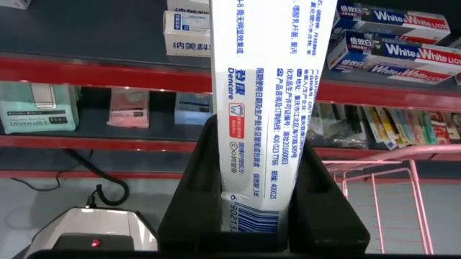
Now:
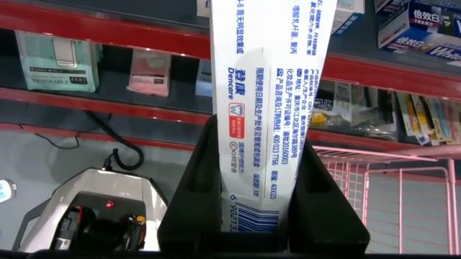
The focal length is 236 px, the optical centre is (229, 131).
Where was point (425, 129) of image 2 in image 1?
[391, 135]
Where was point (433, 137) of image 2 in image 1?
[399, 142]
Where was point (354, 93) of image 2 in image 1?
[323, 108]
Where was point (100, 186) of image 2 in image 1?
[84, 226]
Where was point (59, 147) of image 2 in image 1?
[38, 189]
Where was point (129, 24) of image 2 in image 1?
[105, 67]
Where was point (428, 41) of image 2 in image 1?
[366, 61]
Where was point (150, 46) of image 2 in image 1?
[128, 84]
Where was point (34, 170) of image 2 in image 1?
[10, 217]
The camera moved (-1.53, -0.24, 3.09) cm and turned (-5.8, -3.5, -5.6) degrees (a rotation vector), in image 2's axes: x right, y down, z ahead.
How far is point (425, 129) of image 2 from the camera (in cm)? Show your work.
In image 1: (391, 135)
Lens distortion: small
Without the rotation = (391, 135) rotated by (5.8, 3.5, 5.6) degrees = (413, 128)
Parallax in x = 413 - 425 = -12 px
Pixels from centre = 413 - 229 = 184 px
Depth = (focal length * move right - pixels from centre * move ahead) / parallax = (236 * (-1.53) - 184 * 3.09) / (-12) = (-361.08 - 568.56) / (-12) = -929.64 / (-12) = 77.5 cm
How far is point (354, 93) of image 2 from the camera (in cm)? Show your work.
In image 1: (323, 108)
Lens distortion: small
Without the rotation = (323, 108) rotated by (5.8, 3.5, 5.6) degrees = (345, 93)
Parallax in x = 345 - 354 = -9 px, too small to triangulate
Depth ≈ 70.1 cm
